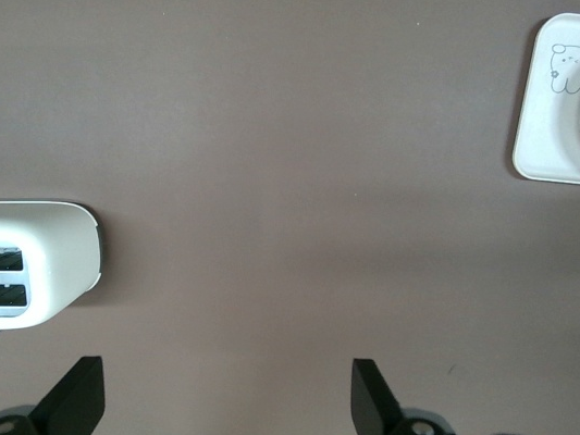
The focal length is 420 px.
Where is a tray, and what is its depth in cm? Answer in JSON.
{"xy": [558, 122], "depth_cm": 58.7}
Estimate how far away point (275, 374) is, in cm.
65.9
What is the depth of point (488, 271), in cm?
62.8
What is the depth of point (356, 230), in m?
0.618
